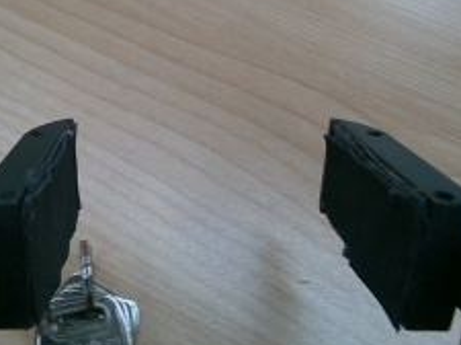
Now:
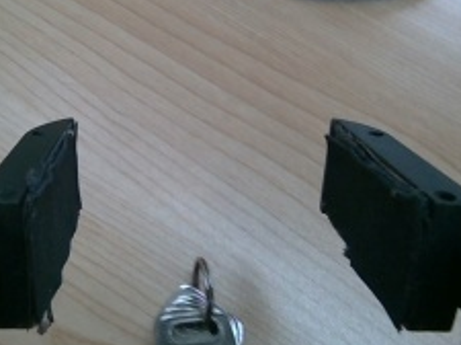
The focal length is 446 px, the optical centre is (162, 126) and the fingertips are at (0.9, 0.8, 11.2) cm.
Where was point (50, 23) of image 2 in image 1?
out of view
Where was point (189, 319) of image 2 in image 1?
[74, 308]
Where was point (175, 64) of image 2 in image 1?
[70, 43]
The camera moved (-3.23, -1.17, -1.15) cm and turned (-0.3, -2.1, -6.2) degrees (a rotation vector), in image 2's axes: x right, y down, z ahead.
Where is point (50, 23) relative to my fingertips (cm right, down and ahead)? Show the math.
Match in image 1: out of view, so can't triangulate
Depth by eye ≈ 20.7 cm
Right of the camera = (x − centre x) × depth ÷ focal length = (50 − 162) × 20.7 ÷ 446 = -5.2 cm
Down from the camera = (y − centre y) × depth ÷ focal length = (23 − 126) × 20.7 ÷ 446 = -4.8 cm
From the fingertips = (right, down, depth) − fingertips = (-5.2, -4.8, 20.7) − (0.9, 0.8, 11.2) = (-6.1, -5.6, 9.5) cm
Between the fingers? no
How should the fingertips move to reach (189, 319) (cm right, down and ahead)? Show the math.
Match in image 1: (74, 308)
Lens distortion: small
Corrected for the turn = (74, 308) rotated by (0.3, 2.1, 6.2) degrees = (72, 294)
Disparity in x = 72 − 189 = -117 px
Pixels from centre = 72 − 162 = -90 px
Depth = (focal length × move right − pixels from centre × move ahead) ÷ disparity = (446 × (-3.23) − (-90) × (-1.15)) ÷ (-117) = (-1440.58 − 103.5) ÷ (-117) = -1544.08 ÷ (-117) = 13.2 cm
Right of the camera = (x − centre x) × depth ÷ focal length = (189 − 162) × 13.2 ÷ 446 = 0.8 cm
Down from the camera = (y − centre y) × depth ÷ focal length = (319 − 126) × 13.2 ÷ 446 = 5.7 cm
From the fingertips = (right, down, depth) − fingertips = (0.8, 5.7, 13.2) − (0.9, 0.8, 11.2) = (-0.1, 4.9, 2.0) cm
Between the fingers? no
